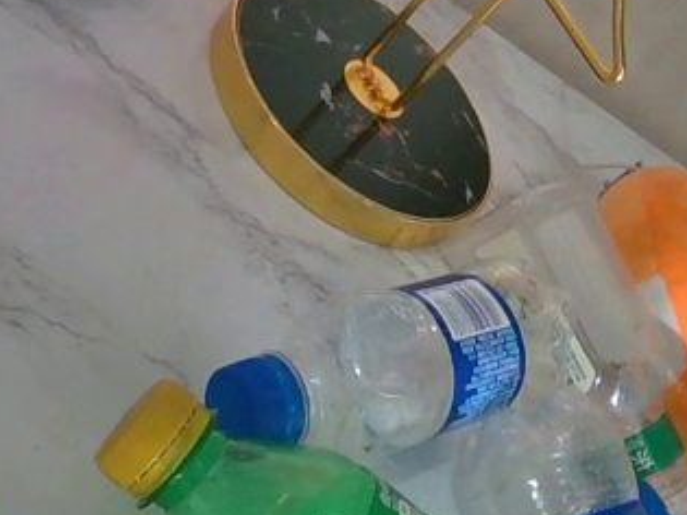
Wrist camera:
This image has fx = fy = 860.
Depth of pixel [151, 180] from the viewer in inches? 12.7 in
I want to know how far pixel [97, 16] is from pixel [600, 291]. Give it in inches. 9.6 in
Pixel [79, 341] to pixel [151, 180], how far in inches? 3.0 in
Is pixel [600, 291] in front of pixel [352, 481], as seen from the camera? no
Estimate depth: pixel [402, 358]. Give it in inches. 11.0 in
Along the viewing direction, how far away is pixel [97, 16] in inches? 13.9 in
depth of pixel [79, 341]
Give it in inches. 10.7 in
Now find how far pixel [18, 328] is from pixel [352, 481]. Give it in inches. 4.4 in
